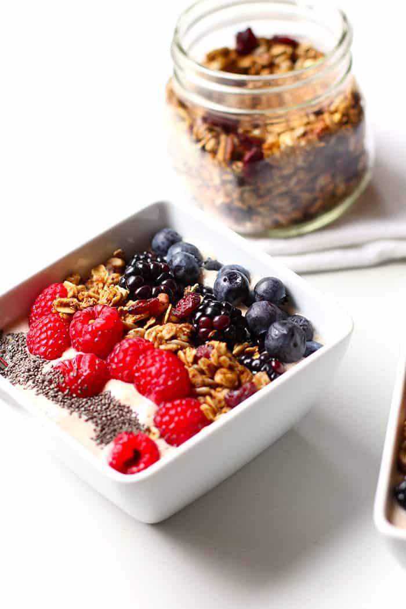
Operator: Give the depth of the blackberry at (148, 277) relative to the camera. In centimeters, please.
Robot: 57.7 centimeters
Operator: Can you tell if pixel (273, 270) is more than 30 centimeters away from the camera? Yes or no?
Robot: yes
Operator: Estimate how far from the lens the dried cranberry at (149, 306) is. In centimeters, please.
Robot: 56.0 centimeters
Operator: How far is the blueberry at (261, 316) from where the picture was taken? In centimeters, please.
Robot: 55.0 centimeters
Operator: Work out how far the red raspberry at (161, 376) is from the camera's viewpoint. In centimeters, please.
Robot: 52.8 centimeters
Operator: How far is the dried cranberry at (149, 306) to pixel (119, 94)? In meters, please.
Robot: 0.262 meters
